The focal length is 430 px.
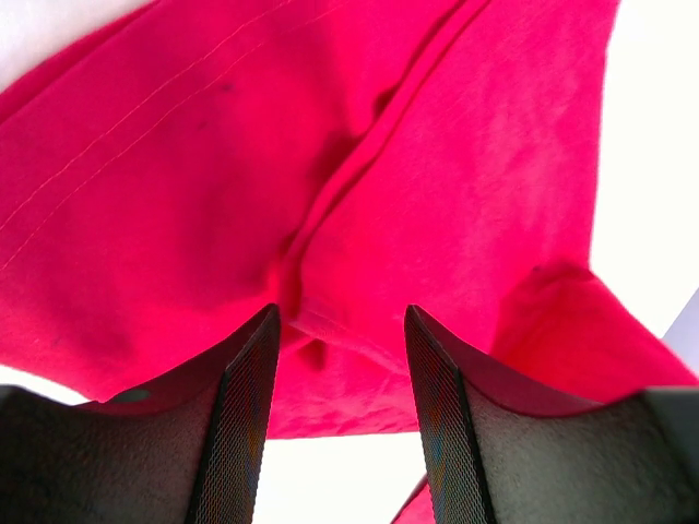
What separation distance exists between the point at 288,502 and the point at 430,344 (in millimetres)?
200

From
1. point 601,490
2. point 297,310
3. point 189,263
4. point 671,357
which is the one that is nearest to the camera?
point 601,490

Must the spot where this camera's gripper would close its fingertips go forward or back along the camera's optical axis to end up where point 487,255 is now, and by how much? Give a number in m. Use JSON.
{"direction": "forward", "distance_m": 0.057}

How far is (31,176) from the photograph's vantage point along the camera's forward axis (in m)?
0.105

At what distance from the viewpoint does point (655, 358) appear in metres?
0.201

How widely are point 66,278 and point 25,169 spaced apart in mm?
33

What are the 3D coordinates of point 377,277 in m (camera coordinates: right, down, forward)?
(0.011, 0.005, 0.171)

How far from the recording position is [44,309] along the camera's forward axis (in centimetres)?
12.4

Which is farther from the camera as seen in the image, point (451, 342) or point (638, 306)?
point (638, 306)

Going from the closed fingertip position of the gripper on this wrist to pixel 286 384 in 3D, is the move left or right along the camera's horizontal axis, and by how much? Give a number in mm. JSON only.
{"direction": "left", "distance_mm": 25}

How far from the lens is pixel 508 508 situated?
0.064 metres

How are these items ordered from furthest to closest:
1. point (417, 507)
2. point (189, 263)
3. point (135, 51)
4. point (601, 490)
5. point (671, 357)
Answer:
point (417, 507)
point (671, 357)
point (189, 263)
point (135, 51)
point (601, 490)

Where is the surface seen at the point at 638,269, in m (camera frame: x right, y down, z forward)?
(0.223, 0.004, 0.329)

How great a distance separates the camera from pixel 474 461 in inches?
2.83

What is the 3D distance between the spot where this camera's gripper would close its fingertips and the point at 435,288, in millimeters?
60

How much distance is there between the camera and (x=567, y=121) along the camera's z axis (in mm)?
188

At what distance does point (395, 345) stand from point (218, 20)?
13.5 centimetres

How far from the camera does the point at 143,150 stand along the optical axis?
11.4 cm

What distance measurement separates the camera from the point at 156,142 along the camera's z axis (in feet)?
0.376

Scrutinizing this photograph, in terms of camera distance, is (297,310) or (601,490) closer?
(601,490)

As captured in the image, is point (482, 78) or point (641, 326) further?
point (641, 326)

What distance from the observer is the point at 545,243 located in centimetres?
23.1

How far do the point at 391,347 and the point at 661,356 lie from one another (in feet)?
0.432

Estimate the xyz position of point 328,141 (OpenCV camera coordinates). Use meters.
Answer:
(-0.007, -0.039, 0.138)

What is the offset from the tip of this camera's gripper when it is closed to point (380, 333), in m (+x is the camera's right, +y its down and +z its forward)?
(0.016, 0.011, 0.029)

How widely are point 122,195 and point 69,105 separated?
26mm

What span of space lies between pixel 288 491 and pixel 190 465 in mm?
212
